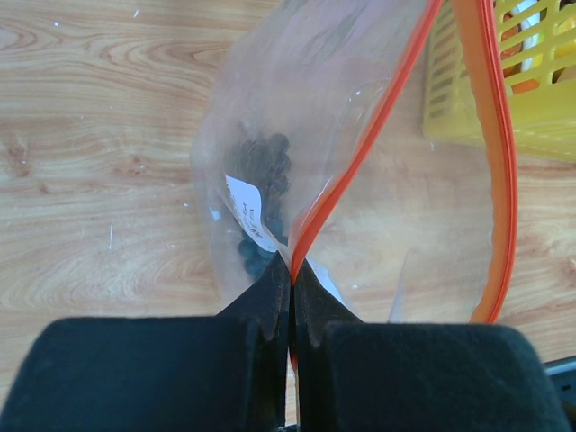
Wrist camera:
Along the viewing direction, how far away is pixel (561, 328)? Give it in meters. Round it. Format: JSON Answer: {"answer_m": 0.47}
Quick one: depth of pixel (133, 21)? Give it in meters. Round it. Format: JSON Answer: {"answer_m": 0.31}
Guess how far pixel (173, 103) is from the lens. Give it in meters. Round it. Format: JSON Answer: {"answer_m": 0.32}
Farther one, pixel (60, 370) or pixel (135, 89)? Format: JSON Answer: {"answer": "pixel (135, 89)"}
